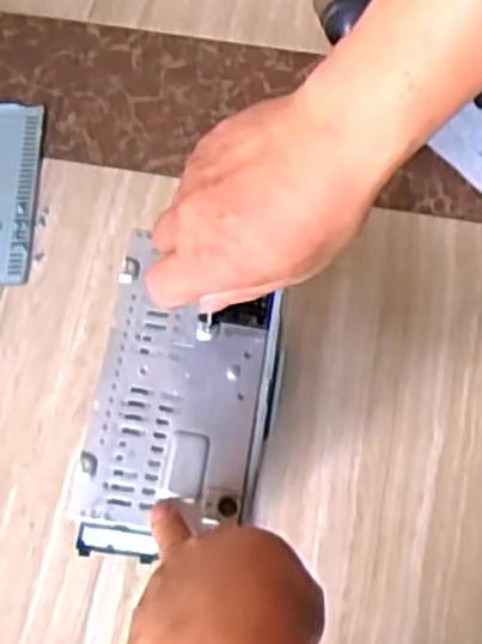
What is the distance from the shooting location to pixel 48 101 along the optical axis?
80.5cm

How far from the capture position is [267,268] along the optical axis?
0.377 m

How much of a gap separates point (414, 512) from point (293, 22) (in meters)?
0.471

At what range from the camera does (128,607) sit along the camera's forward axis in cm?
66.9

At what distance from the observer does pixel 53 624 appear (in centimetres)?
67.1

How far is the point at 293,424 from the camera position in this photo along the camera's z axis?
69.1 cm

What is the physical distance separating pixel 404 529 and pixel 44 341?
34.2 cm

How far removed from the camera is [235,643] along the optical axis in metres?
0.289

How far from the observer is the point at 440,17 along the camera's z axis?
1.026ft

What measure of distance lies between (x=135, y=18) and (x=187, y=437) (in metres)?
0.494

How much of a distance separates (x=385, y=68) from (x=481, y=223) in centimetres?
43.1

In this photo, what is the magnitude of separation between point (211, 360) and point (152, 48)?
0.419m

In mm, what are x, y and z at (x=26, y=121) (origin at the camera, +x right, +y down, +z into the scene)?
(-202, -190, 802)

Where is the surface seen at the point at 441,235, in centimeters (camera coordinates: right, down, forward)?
(17.8, -7.7, 72.9)

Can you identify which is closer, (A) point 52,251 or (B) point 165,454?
(B) point 165,454

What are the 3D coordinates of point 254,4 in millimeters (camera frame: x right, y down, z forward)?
(13, -315, 815)

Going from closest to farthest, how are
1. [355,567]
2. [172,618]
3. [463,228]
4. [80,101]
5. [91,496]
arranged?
[172,618], [91,496], [355,567], [463,228], [80,101]

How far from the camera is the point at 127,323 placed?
1.709ft

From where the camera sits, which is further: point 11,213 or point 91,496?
point 11,213

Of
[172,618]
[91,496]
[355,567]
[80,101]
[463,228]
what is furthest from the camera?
[80,101]

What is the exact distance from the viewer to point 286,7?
808mm

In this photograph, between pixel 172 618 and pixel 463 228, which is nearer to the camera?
pixel 172 618

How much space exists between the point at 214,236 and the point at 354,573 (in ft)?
1.242
